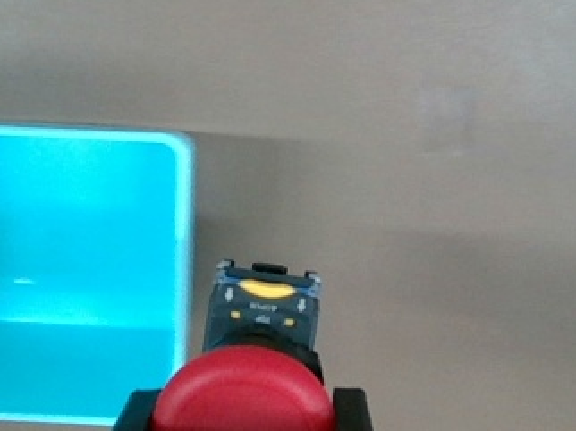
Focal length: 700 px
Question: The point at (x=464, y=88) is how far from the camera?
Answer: 29.9 cm or so.

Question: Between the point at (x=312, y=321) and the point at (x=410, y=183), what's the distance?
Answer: roughly 14.7 cm

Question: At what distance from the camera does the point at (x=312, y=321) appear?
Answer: Somewhere near 17.6 cm.

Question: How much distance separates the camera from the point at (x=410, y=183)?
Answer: About 30.9 cm from the camera.

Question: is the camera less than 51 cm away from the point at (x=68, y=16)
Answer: Yes.

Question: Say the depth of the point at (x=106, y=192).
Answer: Depth: 30.7 cm.

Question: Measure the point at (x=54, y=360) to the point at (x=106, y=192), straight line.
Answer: ~7.4 cm

